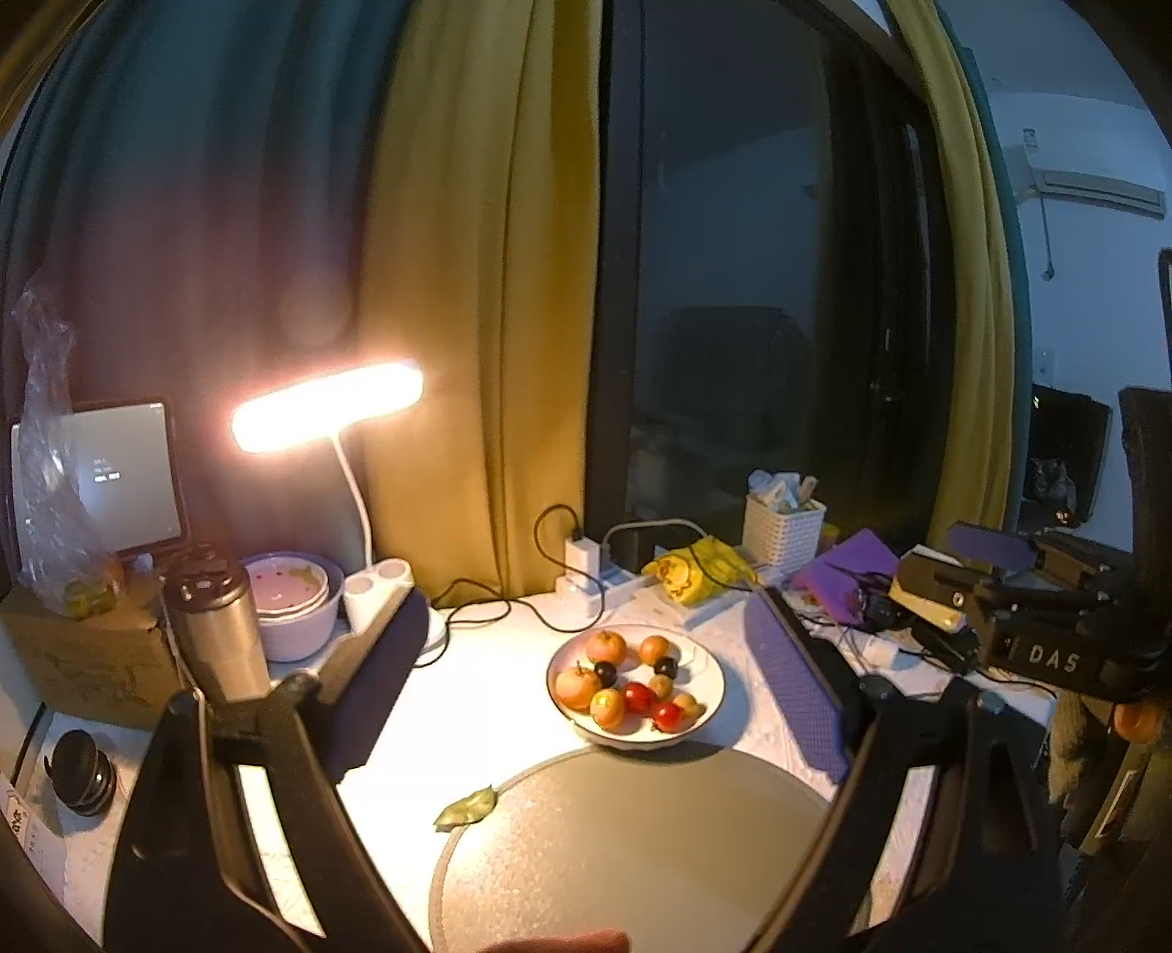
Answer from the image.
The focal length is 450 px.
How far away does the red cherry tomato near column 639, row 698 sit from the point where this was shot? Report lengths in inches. 15.1 inches
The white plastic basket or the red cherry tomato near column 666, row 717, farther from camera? the white plastic basket
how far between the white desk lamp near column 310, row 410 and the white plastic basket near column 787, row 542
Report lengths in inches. 24.2 inches
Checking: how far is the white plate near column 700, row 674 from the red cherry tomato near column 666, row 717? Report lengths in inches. 3.6 inches
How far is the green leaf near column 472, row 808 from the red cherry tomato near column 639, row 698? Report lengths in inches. 7.3 inches
